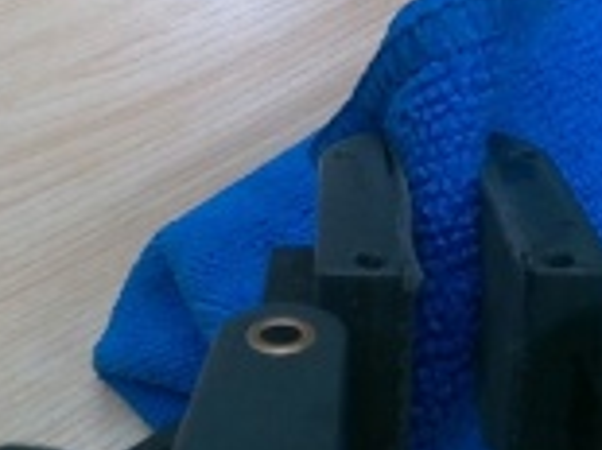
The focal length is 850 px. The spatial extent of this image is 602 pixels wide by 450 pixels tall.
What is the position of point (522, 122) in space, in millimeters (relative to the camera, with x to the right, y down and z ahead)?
(27, -13, 101)

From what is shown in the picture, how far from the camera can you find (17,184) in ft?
0.657

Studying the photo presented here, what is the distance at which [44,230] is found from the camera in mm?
193

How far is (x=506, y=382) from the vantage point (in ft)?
0.254

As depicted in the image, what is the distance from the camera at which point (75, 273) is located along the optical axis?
187mm

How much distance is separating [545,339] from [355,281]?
0.017 meters

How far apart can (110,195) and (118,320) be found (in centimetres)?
4.1

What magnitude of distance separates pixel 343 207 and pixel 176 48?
5.92 inches

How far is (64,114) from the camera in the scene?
0.694 feet

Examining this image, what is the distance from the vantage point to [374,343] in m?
0.076

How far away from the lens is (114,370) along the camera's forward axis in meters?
0.165

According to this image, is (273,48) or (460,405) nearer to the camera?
(460,405)

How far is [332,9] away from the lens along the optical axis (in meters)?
0.234

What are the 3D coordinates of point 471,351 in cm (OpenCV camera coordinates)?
(1.8, 1.3, 9.1)

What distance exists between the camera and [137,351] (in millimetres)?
162

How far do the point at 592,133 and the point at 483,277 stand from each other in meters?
0.028

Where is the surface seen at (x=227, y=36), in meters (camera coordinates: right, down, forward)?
(-0.020, -0.051, 0.227)

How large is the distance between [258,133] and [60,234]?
5.2cm

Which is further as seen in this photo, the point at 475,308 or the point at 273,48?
the point at 273,48

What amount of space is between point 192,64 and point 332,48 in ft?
0.123
